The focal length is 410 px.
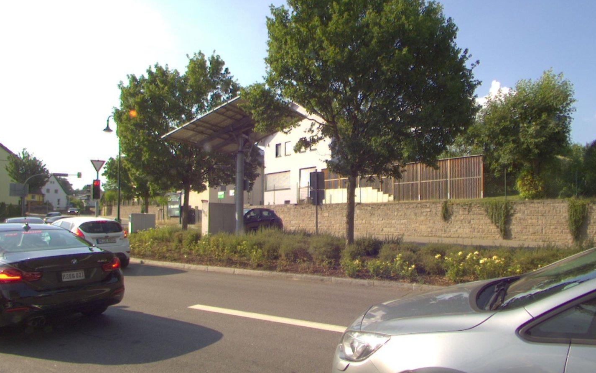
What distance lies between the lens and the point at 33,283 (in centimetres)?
470

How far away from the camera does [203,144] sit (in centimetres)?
1563

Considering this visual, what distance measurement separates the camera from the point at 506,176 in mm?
21312

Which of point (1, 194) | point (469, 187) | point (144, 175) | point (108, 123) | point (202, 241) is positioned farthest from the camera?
point (1, 194)

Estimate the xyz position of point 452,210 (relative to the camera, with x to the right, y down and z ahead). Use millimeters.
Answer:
(8705, 1303, 23136)

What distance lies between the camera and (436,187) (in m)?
26.4

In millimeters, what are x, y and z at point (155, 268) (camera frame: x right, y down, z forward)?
(-4098, 2266, 11658)

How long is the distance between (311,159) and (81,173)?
32118 mm

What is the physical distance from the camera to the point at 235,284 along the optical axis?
8.97 metres

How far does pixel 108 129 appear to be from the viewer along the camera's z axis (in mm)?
22672

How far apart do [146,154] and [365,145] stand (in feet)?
31.6

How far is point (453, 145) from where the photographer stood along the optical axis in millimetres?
10659

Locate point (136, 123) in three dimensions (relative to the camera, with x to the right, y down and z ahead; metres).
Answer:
(-6.44, -2.38, 16.48)

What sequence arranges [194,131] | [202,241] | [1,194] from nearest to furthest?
[202,241]
[194,131]
[1,194]

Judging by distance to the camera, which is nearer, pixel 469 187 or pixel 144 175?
pixel 144 175

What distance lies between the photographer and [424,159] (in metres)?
10.7

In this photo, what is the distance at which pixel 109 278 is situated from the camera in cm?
548

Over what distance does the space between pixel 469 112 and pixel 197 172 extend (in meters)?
11.6

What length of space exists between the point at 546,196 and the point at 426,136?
15.0 m

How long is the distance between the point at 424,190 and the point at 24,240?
78.1 ft

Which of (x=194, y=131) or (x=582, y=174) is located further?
(x=582, y=174)

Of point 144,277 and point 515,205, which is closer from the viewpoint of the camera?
point 144,277

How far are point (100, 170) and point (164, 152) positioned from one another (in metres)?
10.5
